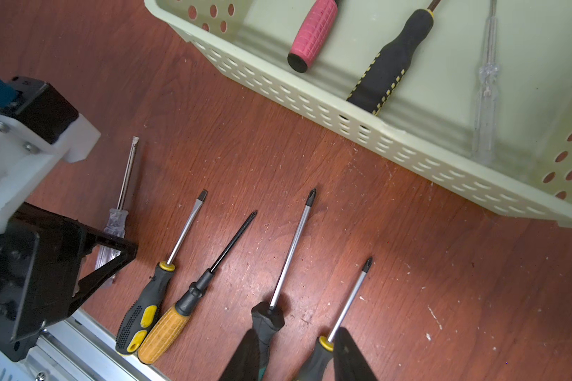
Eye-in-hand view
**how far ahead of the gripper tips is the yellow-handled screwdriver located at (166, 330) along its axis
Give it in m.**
0.078 metres

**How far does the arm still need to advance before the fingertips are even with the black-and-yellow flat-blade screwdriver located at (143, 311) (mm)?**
88 millimetres

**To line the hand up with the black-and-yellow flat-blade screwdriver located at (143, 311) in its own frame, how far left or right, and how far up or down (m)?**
Left: 0.142 metres / down: 0.083 metres

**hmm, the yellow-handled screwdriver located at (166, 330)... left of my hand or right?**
Left

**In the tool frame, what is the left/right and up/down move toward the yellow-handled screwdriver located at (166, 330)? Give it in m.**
Left: 0.119 metres / down: 0.094 metres

